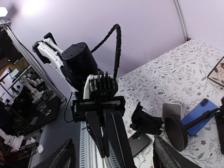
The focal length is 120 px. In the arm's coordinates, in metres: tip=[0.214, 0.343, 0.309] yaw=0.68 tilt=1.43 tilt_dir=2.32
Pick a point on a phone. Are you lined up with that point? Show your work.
Phone: pixel (139, 143)
Spot straight below the gripper: (113, 144)
Offset right in the picture ≈ -0.046 m (measured parallel to the ground, though from here the point appears right of the landing spot)
Offset up in the picture ≈ 0.137 m
Picture right, in the arm's axes = (cos(yaw), sin(yaw)) = (cos(0.68), sin(0.68)) = (0.778, 0.629)
Picture up, in the arm's axes = (-sin(yaw), cos(yaw)) = (-0.629, 0.778)
Move = offset right × picture right + offset up × picture up = -0.046 × (0.778, 0.629) + 0.137 × (-0.629, 0.778) = (-0.122, 0.078) m
Target = tip + move = (0.214, 0.343) + (-0.122, 0.078) = (0.092, 0.421) m
Distance to move = √((-0.122)² + 0.078²) = 0.145 m
Lined up (within 0.02 m)? 0.145 ≥ 0.02, so no
